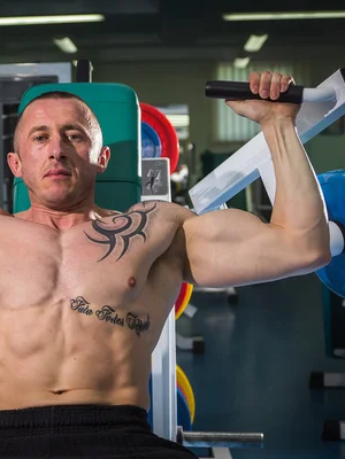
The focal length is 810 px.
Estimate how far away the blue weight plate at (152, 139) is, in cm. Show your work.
Endpoints: (146, 122), (147, 158)
Physical size ≈ 12.7 cm
Size in pixels = √((147 - 146)² + (158 - 122)²) = 36 px
Distance = focal length × physical size / size in pixels = 810 × 12.7 / 36 = 285.8 cm
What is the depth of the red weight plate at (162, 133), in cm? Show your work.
Endpoints: (140, 102), (173, 172)
Physical size ≈ 27.4 cm
Size in pixels = √((173 - 140)² + (172 - 102)²) = 77 px
Distance = focal length × physical size / size in pixels = 810 × 27.4 / 77 = 288.2 cm
